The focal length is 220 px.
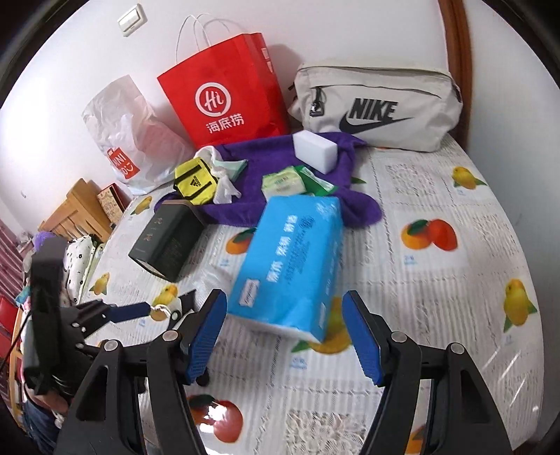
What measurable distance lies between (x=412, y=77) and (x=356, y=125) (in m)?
0.16

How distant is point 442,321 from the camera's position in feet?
0.56

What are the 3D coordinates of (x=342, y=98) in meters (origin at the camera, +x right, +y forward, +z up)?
(0.107, 0.329, 0.259)

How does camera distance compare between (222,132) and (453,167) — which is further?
(222,132)

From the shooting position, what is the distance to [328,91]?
336 mm

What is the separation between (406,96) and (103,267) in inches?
29.55

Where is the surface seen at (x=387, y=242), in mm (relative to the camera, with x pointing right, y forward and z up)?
(128, 246, -6)

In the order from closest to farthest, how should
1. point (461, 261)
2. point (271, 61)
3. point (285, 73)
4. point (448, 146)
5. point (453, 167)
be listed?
point (461, 261) < point (453, 167) < point (448, 146) < point (271, 61) < point (285, 73)

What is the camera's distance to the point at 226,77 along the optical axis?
0.33 m

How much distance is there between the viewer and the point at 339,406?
152 mm

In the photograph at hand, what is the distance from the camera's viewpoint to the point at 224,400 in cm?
17.8

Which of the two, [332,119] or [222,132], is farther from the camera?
[222,132]

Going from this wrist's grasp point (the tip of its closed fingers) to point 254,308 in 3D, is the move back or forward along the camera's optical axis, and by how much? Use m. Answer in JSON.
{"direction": "forward", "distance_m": 0.053}

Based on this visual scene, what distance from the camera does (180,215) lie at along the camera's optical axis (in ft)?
0.99

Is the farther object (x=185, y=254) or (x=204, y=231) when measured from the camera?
(x=204, y=231)

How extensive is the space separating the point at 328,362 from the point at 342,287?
0.09 meters

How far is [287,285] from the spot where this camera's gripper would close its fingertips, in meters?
0.06

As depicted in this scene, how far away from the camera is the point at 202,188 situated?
14.89 inches

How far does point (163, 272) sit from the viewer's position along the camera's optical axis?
0.28m

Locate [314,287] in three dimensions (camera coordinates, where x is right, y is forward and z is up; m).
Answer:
(0.025, 0.180, -0.042)

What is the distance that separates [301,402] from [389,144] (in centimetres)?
43.0

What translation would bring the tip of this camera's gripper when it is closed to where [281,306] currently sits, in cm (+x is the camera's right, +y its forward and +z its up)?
(-0.3, 4.7, -2.1)

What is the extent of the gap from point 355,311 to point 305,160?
31.8 cm

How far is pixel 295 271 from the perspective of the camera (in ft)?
0.63

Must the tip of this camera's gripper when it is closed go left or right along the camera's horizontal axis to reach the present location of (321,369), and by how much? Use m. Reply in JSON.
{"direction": "right", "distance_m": 0.035}

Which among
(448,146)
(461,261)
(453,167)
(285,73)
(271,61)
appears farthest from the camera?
(285,73)

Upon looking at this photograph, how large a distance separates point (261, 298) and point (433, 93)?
44.0cm
